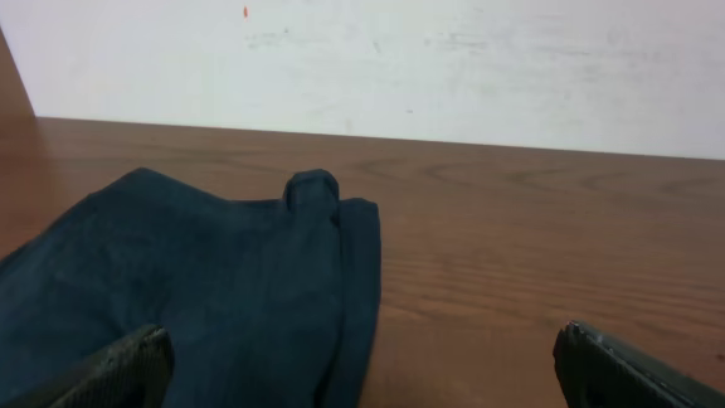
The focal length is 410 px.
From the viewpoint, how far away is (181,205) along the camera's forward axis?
361 mm

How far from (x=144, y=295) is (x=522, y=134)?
52.6 cm

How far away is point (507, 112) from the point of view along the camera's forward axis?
58.3 centimetres

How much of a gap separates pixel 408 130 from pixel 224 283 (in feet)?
1.277

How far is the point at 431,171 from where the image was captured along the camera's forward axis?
0.530m

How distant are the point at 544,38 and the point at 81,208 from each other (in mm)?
553

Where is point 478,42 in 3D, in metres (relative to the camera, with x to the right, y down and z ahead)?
(0.154, -0.214, 0.536)

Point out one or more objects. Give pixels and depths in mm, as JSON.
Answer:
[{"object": "white wall", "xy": [400, 48], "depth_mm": 548}]

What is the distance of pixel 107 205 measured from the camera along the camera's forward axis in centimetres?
33.7

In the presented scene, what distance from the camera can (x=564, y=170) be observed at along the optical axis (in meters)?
0.548

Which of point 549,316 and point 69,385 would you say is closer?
point 69,385

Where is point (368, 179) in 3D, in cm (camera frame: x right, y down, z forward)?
(0.7, -3.0, 50.8)

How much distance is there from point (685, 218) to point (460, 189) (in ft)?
0.835

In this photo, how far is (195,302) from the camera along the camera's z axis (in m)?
0.285

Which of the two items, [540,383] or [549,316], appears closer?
[540,383]

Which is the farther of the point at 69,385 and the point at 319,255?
the point at 319,255

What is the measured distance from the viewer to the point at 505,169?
0.545m

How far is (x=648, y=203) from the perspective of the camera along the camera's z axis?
0.483 m
